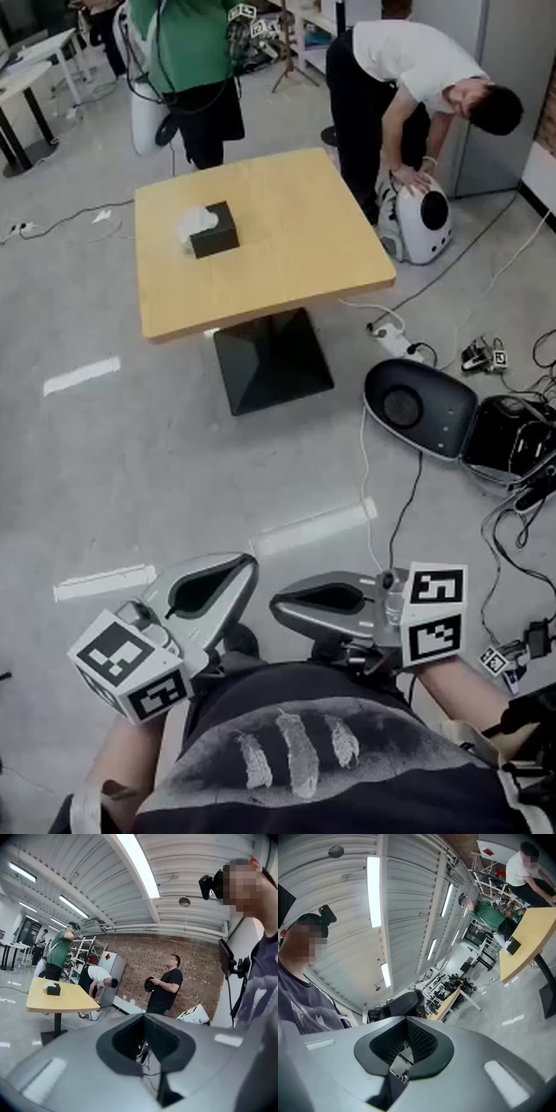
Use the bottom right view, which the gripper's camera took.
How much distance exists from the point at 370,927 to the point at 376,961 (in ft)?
3.327

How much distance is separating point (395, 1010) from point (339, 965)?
2.149 m

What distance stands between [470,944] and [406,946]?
471.3 centimetres

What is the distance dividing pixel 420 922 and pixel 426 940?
35.80 inches

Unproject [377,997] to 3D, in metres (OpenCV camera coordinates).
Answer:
(-1.787, 1.115, 3.394)

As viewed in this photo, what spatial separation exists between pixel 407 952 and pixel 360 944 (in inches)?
71.12

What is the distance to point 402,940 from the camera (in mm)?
2516

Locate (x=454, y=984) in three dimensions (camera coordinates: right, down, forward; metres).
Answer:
(1.536, 0.449, 3.272)

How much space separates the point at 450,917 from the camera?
3.763 m

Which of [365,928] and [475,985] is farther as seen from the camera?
[475,985]

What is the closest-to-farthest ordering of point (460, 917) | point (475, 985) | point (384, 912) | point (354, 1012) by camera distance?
point (384, 912), point (354, 1012), point (475, 985), point (460, 917)

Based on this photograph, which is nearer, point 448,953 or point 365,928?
point 365,928

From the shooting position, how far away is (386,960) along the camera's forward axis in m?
2.353

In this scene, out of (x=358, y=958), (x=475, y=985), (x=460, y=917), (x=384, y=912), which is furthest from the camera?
(x=460, y=917)

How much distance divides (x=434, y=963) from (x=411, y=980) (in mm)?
1734

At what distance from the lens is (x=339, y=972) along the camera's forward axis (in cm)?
148.6

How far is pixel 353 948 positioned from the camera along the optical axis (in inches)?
57.80

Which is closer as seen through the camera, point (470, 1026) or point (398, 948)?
point (470, 1026)

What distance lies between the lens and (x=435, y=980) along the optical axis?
14.599 feet

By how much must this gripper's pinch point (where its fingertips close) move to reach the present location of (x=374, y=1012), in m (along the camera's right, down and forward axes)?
(-0.069, 0.030, 0.046)

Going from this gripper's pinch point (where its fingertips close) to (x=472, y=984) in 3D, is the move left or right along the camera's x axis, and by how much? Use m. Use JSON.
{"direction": "right", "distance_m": 2.695}

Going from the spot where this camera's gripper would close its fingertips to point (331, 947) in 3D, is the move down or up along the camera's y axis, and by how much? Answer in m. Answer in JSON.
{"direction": "up", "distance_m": 0.585}

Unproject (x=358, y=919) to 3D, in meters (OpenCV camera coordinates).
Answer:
(-1.112, -1.077, 1.191)

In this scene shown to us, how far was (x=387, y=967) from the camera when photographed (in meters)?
2.189

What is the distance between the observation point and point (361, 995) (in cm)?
253.9

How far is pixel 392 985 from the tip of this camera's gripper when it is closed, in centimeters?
353.8

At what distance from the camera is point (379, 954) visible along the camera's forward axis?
7.085ft
